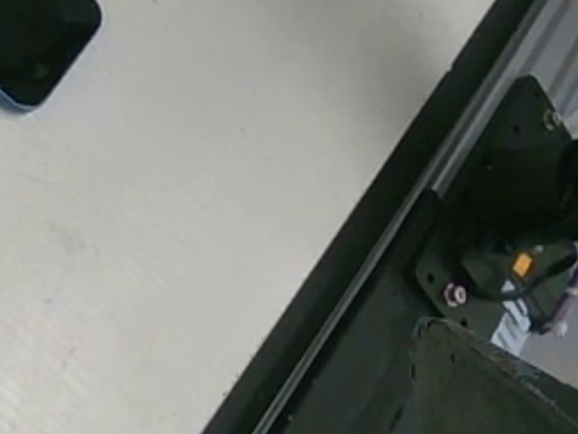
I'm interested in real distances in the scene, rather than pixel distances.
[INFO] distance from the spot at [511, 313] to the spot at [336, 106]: 7.8 in
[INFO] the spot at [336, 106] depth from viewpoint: 20.5 in
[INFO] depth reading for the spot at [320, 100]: 20.2 in
